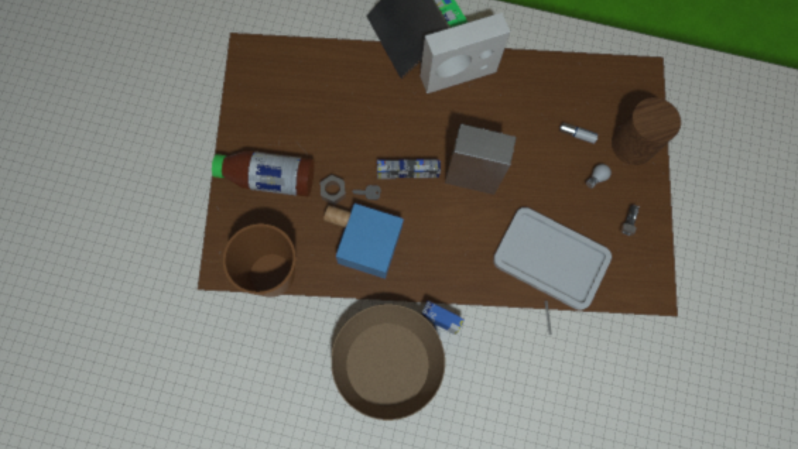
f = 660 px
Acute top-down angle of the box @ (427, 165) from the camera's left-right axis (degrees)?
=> 1
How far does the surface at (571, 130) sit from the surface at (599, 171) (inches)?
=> 3
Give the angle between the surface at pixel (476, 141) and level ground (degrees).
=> 0
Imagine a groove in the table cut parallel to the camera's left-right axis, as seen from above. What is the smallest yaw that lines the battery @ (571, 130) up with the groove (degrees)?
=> 20
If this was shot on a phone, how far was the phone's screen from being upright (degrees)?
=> 74
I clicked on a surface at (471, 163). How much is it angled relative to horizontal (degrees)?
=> 89
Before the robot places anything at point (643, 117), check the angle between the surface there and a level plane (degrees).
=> 0
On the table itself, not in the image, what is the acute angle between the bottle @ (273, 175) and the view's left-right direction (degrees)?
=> 7
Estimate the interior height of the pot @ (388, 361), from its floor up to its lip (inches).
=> 2
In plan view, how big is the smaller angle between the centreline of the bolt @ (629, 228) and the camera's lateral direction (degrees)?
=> 70
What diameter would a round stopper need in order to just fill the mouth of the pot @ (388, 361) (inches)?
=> 5
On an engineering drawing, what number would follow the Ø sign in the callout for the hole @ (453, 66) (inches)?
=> 2
